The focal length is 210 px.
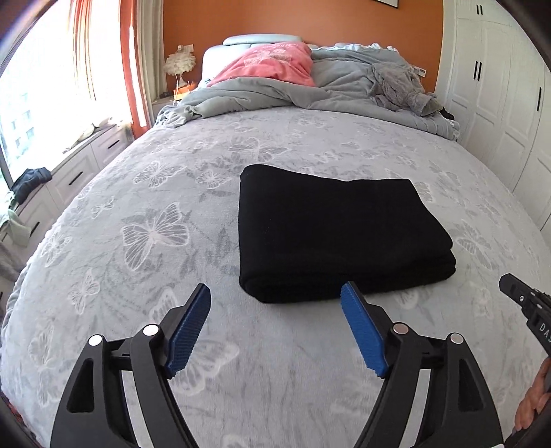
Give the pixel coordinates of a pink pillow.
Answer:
(269, 65)

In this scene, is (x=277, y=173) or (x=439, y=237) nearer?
(x=439, y=237)

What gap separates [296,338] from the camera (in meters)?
0.191

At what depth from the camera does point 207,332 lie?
190mm

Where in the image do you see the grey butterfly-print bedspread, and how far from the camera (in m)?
(155, 241), 0.271 m

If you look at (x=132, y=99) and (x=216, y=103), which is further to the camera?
(x=132, y=99)

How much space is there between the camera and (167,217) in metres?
0.307

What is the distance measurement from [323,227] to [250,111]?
0.757 metres

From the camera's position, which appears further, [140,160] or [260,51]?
[260,51]

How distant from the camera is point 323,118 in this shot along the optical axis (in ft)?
2.445

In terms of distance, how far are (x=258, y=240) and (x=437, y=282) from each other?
9.97 inches

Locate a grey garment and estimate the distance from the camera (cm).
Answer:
(399, 86), 84.7 cm

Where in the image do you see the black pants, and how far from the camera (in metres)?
(331, 234), 0.229 metres

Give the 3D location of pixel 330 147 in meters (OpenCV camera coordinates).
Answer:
(0.142, -0.224, 0.529)

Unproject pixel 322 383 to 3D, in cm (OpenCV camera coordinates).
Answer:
(4.1, 14.0, 15.8)

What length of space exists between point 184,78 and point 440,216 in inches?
82.51

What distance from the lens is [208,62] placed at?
1.170 metres

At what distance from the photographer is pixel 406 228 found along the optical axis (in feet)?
0.799

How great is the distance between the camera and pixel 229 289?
0.743ft

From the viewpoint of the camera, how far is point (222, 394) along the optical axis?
5.75 inches

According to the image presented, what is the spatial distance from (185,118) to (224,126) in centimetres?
20.0

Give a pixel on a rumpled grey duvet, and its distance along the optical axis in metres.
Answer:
(310,93), 0.831 metres
